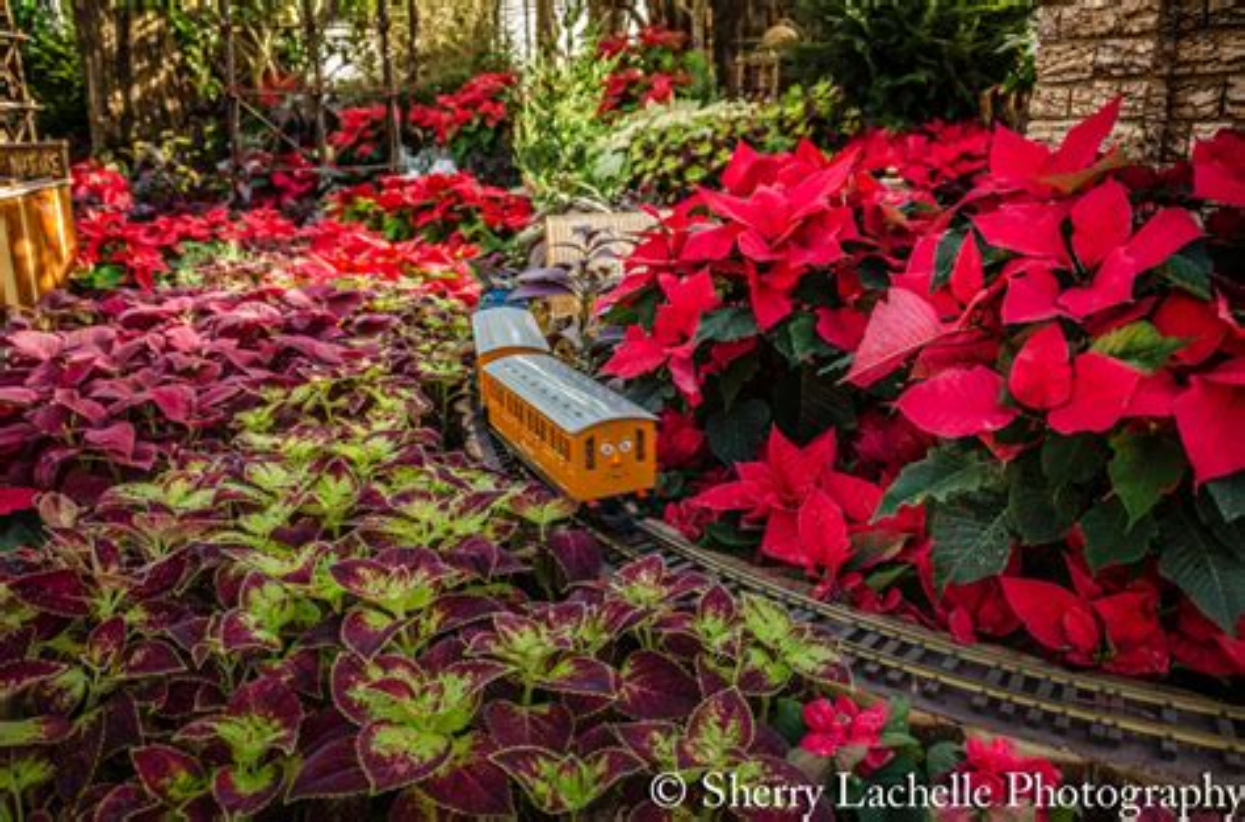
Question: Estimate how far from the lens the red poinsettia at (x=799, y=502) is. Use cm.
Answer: 181.3 cm

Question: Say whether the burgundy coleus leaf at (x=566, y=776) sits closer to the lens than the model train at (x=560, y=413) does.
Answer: yes

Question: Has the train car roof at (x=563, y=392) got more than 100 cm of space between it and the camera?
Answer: yes

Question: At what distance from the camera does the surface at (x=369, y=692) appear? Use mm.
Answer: 1340 mm

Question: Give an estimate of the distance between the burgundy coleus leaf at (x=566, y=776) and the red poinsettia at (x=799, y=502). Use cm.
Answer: 61.3 cm

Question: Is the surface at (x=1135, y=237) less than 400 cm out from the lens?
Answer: yes

